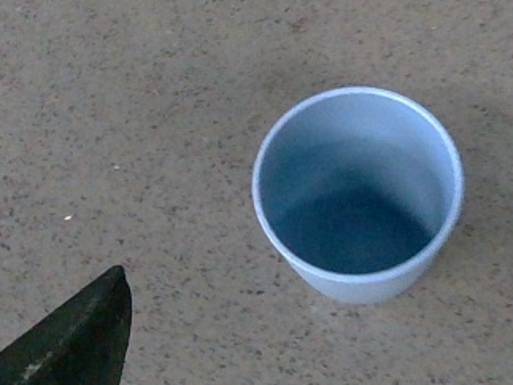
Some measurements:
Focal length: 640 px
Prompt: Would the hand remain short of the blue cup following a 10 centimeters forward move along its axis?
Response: yes

